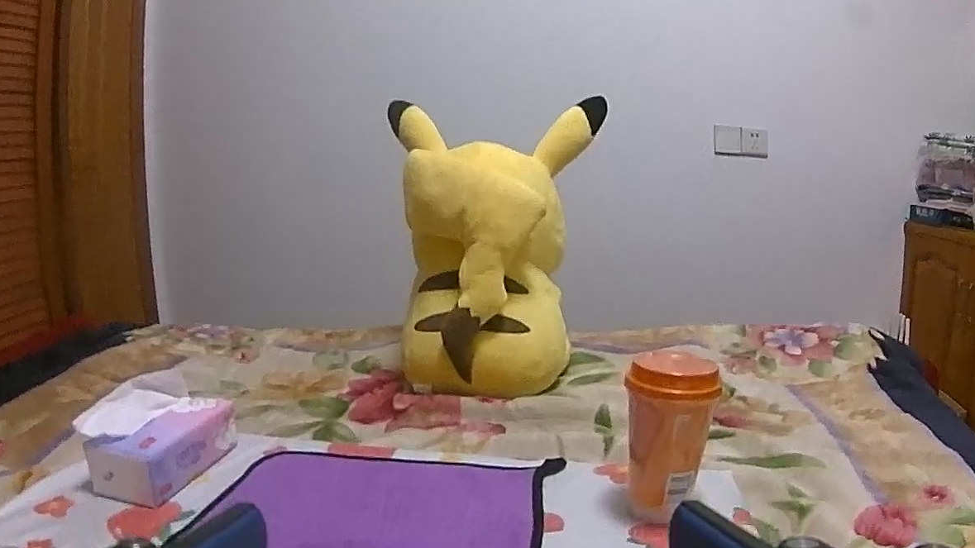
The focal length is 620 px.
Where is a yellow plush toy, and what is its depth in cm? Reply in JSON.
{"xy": [484, 331], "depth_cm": 81.0}
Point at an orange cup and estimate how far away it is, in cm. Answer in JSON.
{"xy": [672, 386], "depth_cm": 45.9}
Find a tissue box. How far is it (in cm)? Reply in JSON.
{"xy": [148, 464], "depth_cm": 49.4}
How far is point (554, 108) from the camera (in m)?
1.679
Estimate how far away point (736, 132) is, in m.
1.607
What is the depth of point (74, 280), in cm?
99.3
